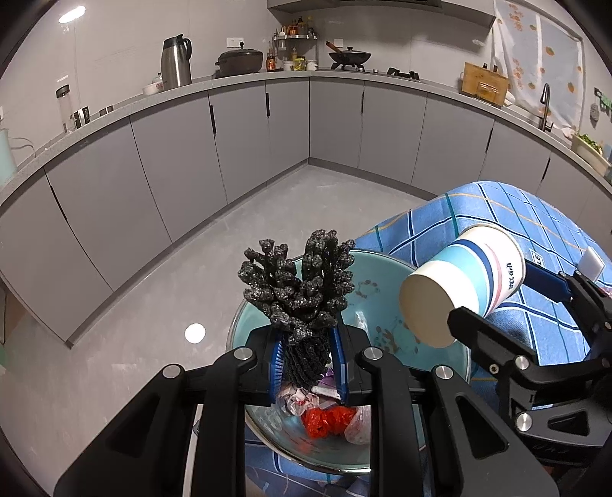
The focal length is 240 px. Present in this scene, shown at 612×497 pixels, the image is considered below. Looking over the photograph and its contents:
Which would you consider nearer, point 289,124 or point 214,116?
point 214,116

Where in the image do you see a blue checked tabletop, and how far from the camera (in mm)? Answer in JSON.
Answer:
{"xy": [497, 213], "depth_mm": 294}

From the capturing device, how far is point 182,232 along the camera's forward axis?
108.8 cm

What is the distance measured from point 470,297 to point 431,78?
201.8 cm

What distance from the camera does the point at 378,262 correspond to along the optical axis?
0.260m

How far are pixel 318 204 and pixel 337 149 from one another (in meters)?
0.526

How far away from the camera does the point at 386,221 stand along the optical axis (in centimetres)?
45.3

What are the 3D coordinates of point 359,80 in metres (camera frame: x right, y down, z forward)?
(0.336, -1.089, 1.188)

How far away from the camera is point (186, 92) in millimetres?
733

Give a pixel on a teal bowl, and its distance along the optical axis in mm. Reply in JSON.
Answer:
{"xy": [386, 275], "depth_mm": 264}

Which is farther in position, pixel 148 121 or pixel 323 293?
pixel 148 121

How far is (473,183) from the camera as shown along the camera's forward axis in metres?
0.373

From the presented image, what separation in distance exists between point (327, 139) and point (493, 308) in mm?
1727

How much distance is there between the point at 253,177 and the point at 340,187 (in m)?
0.594

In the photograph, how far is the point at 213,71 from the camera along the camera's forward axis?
1.247 m

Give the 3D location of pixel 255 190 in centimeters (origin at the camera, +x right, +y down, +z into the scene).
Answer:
(-33.1, -39.5, 147.4)

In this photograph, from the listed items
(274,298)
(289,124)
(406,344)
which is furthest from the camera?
(289,124)

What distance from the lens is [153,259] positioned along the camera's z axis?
0.998 meters

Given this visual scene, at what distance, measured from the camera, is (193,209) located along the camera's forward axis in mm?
1097
